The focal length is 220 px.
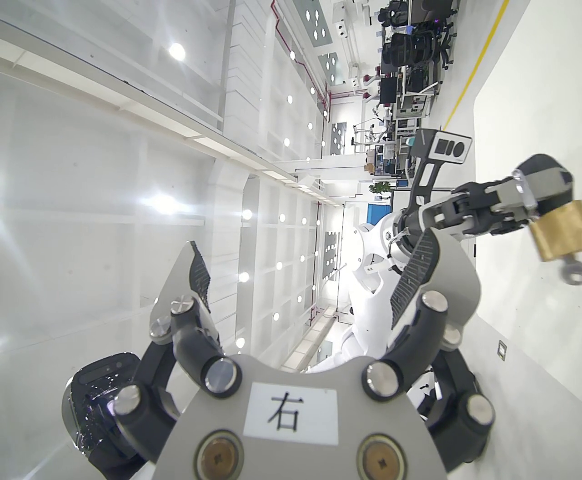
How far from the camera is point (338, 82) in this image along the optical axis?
6.594 metres

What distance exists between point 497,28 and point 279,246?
508.1cm

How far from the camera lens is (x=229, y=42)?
13.515ft

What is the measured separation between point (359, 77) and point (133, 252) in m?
7.078

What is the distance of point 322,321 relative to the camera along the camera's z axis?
6.613 metres

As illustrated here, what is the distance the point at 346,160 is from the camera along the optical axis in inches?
219.77

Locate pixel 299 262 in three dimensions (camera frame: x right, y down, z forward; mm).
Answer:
(185, 1005, 6478)

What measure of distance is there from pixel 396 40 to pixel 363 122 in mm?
2697

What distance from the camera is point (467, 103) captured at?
2696 millimetres

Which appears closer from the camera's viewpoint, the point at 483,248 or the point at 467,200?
the point at 467,200

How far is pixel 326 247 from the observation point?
6863mm

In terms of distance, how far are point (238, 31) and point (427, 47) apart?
3.487 meters

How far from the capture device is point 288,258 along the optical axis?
6025mm

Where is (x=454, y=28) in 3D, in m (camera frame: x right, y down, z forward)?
(2.477, -3.089, 3.074)

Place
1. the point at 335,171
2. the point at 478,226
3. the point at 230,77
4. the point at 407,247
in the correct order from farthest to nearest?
the point at 335,171, the point at 230,77, the point at 407,247, the point at 478,226

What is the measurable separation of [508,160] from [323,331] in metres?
6.824

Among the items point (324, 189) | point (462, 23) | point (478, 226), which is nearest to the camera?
point (478, 226)

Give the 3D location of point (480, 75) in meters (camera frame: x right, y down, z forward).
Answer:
(2.061, -1.689, 2.240)

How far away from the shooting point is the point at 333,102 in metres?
6.752

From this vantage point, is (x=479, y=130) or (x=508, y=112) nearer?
(x=508, y=112)

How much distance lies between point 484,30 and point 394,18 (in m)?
1.858

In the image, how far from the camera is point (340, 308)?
261.88 inches

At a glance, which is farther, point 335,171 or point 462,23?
point 335,171
